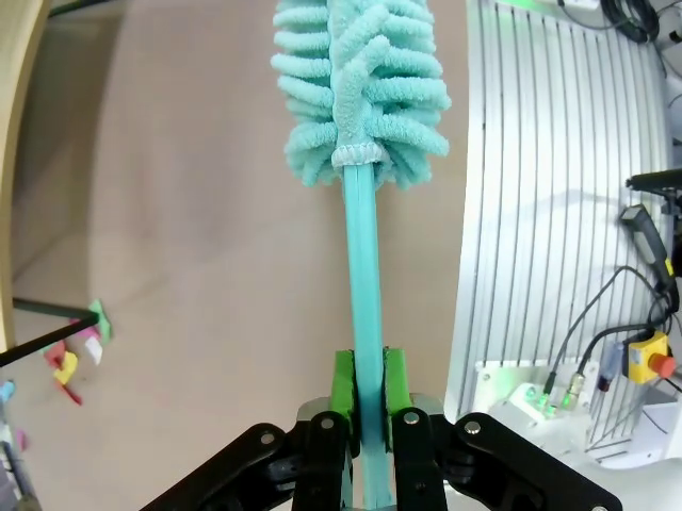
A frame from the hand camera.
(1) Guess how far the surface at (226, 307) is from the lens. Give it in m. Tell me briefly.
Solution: It's 0.384 metres away.
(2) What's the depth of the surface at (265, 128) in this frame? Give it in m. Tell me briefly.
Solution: I'd estimate 0.372 metres.
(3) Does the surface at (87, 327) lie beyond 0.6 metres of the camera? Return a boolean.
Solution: False
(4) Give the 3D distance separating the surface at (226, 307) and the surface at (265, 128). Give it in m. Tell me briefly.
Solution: Just about 0.187 metres.
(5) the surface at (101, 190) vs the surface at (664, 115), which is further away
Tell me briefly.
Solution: The surface at (664, 115) sits farther back.
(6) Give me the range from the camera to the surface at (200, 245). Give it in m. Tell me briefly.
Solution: Around 0.378 metres.
